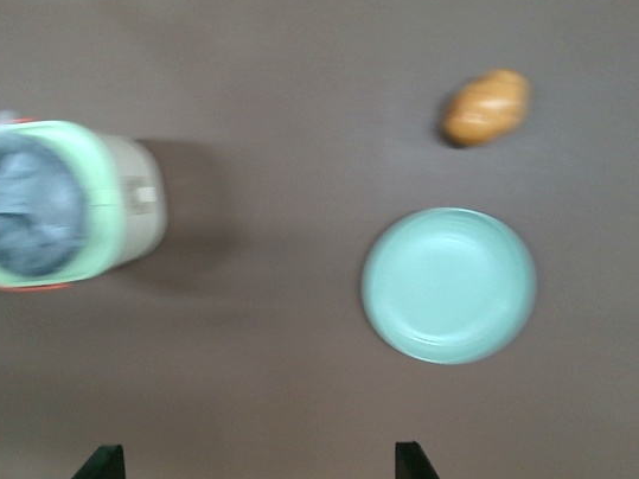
Prompt: What's the left-right, up-down, front-back correction to get the jaws on the open cooker at column 39, row 203 (centimetres)?
Response: Left by 23.9 cm, up by 9.1 cm, forward by 30.0 cm

